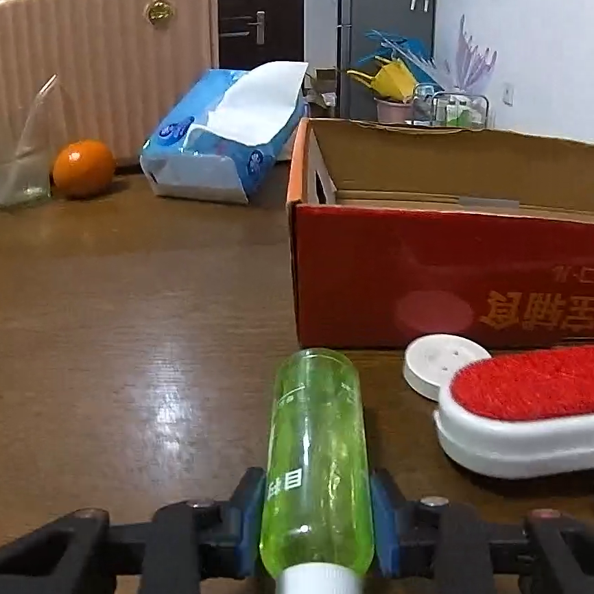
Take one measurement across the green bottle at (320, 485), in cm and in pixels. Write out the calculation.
Real size ≈ 2.7 cm
Endpoints: (268, 485), (368, 485)
Apparent size = 368 - 268 = 100 px
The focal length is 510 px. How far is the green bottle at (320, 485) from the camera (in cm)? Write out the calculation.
Distance from the camera = focal length × real size / apparent size = 510 × 2.7 / 100 = 13.8 cm
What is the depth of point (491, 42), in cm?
178.7
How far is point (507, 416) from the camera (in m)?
0.160
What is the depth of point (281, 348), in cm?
24.5
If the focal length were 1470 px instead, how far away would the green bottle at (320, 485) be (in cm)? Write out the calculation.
Distance from the camera = focal length × real size / apparent size = 1470 × 2.7 / 100 = 39.7 cm
